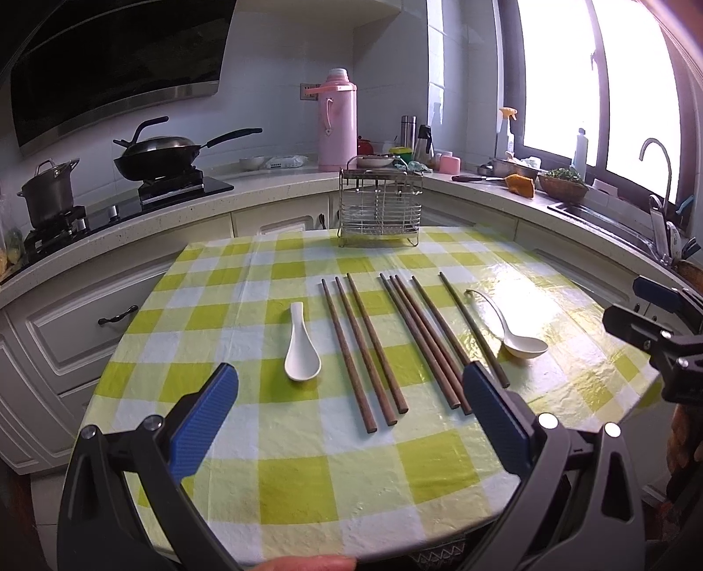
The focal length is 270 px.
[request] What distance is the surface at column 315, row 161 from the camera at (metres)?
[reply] 1.179
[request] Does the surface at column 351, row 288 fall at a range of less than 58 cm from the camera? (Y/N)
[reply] Y
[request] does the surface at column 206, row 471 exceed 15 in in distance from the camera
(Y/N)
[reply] N
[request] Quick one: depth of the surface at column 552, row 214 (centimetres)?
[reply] 52.6
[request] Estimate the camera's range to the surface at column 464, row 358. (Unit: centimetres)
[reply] 27.0
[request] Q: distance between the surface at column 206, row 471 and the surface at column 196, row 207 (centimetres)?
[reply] 54.1
